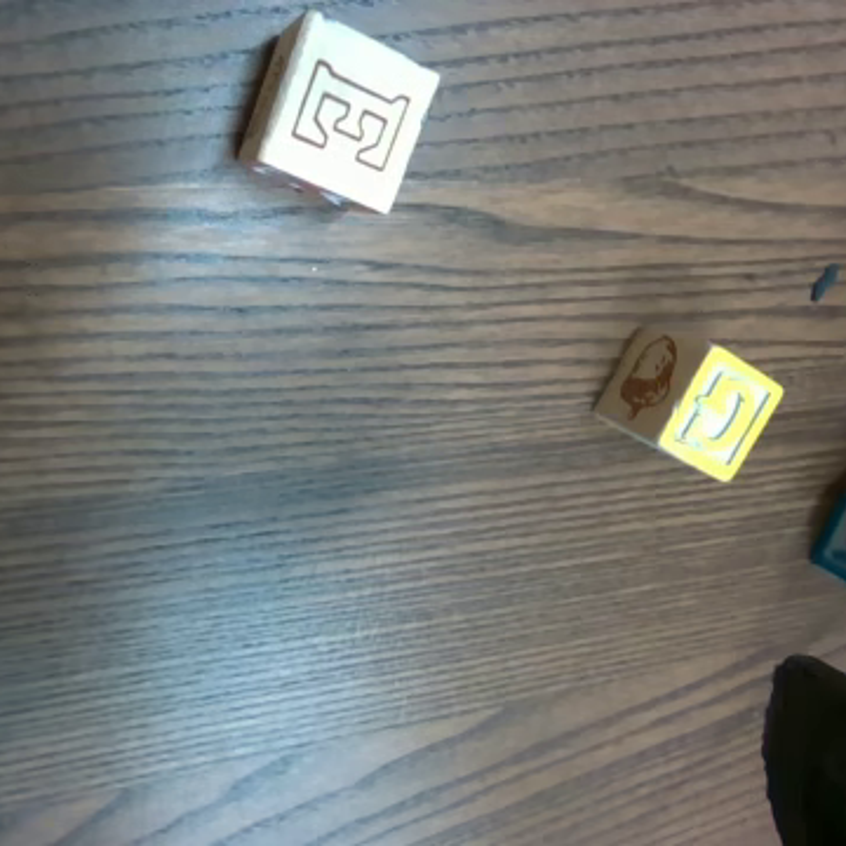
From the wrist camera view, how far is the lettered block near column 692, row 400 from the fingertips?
13.9 centimeters

